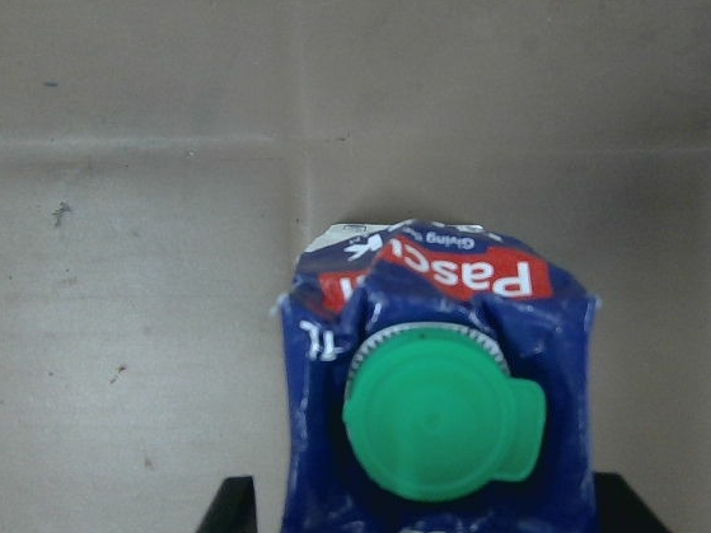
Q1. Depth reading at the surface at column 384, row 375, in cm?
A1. It's roughly 10.5 centimeters from the lens.

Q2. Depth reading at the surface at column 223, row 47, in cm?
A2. It's roughly 28.3 centimeters from the lens.

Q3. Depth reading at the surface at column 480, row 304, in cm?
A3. It's roughly 11.4 centimeters from the lens.

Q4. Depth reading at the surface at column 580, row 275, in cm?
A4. It's roughly 29.0 centimeters from the lens.

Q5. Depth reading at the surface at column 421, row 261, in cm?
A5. It's roughly 12.8 centimeters from the lens.

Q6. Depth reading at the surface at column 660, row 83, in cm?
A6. It's roughly 27.6 centimeters from the lens.

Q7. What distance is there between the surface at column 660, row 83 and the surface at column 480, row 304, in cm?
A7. About 22.4 centimeters.

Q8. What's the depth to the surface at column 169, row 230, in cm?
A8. 29.6 centimeters from the camera.

